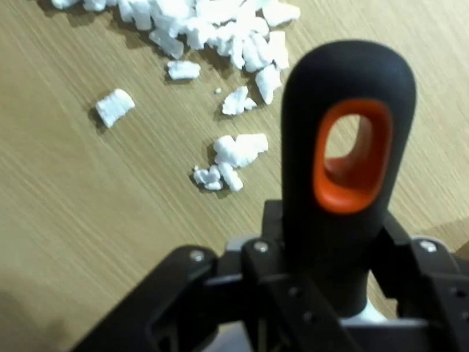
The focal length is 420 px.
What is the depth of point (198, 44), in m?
0.372
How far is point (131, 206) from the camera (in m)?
0.409
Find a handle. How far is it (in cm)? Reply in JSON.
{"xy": [352, 78], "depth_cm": 10.0}
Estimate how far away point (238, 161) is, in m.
0.397
